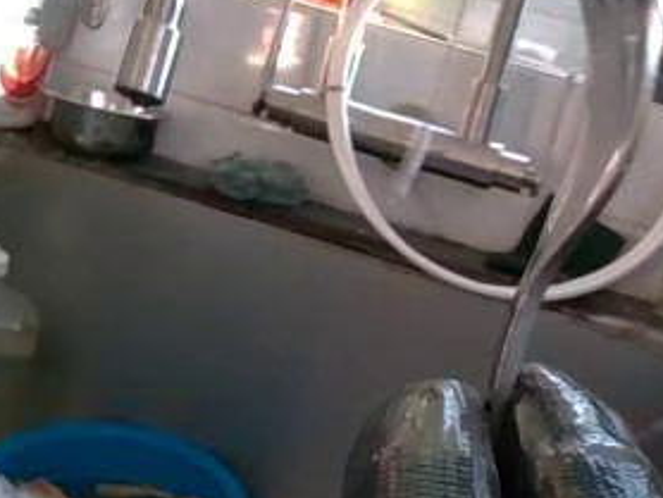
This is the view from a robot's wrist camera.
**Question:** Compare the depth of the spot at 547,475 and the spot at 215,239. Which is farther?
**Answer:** the spot at 215,239

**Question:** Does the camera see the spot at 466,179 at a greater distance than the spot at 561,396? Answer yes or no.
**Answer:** yes

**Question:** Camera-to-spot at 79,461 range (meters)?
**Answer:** about 0.613 metres

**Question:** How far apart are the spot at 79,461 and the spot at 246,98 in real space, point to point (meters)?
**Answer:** about 0.255 metres

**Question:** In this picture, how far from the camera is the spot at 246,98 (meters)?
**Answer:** about 0.645 metres

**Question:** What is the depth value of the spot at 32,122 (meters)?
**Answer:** about 0.660 metres

